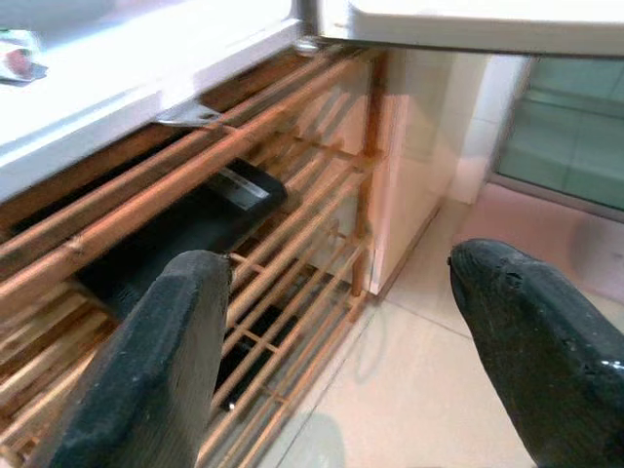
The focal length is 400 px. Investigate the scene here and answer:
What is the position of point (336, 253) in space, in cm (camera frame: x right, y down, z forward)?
(5.0, 4.6, 74.0)

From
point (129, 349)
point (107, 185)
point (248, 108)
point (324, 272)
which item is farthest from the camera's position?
point (324, 272)

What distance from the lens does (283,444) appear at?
0.796 m

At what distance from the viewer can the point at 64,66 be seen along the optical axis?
31.2 centimetres

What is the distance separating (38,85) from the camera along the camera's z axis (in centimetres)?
29.0

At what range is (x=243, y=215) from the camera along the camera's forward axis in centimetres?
42.9

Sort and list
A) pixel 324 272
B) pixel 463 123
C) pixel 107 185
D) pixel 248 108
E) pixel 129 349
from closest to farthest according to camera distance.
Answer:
1. pixel 129 349
2. pixel 107 185
3. pixel 248 108
4. pixel 324 272
5. pixel 463 123

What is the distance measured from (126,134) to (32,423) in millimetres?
273

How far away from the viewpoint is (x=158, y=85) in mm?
327

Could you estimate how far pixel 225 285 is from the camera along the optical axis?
0.326 ft

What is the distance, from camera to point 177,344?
6.3cm

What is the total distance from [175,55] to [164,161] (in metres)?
0.109

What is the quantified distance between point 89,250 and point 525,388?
10.00 inches

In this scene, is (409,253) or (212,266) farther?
(409,253)

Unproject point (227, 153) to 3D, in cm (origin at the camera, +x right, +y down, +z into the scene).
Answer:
(-6.7, -6.1, 32.4)

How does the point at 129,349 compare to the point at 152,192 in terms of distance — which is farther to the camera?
the point at 152,192

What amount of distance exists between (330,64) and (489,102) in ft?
2.626

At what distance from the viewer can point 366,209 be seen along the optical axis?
748 mm

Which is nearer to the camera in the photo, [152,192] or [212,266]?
[212,266]

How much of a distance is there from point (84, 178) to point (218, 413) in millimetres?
463

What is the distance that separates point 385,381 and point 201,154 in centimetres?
72.8

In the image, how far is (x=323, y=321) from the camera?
900 mm

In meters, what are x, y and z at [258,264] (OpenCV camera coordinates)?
(-0.066, 0.047, 0.511)
